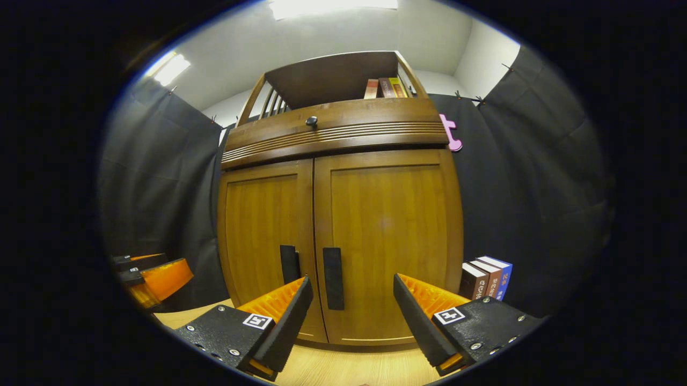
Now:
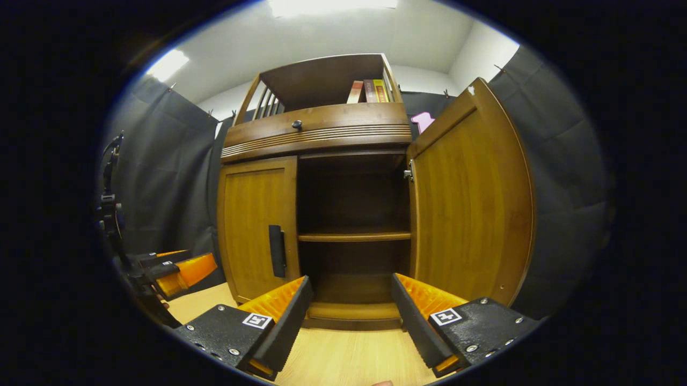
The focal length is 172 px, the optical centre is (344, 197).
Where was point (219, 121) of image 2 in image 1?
[223, 128]
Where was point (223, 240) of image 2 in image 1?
[225, 253]
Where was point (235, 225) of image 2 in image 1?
[238, 242]
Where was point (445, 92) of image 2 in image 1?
[457, 93]
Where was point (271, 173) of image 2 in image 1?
[281, 180]
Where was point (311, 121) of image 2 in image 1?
[327, 118]
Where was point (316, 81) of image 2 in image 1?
[326, 81]
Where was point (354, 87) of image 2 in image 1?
[369, 85]
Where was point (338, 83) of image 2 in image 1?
[350, 84]
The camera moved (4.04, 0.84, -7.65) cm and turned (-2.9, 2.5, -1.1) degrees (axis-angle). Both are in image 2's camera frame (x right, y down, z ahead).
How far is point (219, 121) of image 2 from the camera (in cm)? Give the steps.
Same point in image 1: (223, 128)
Lens distortion: too large to triangulate
Depth by eye ~ 123.5 cm
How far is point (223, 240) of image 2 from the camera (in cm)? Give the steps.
Same point in image 1: (225, 253)
Lens distortion: too large to triangulate
Depth by eye ~ 43.6 cm
